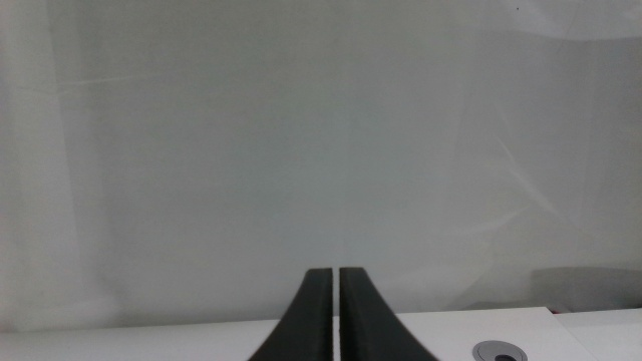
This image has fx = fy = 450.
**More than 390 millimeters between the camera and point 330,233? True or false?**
True

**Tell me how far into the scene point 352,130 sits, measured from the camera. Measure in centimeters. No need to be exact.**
57 centimeters

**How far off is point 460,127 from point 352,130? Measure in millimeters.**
142 millimeters

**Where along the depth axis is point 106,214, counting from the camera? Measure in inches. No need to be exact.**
22 inches

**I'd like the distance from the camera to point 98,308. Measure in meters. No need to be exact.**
0.60 meters

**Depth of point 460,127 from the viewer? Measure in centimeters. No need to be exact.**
58 centimeters

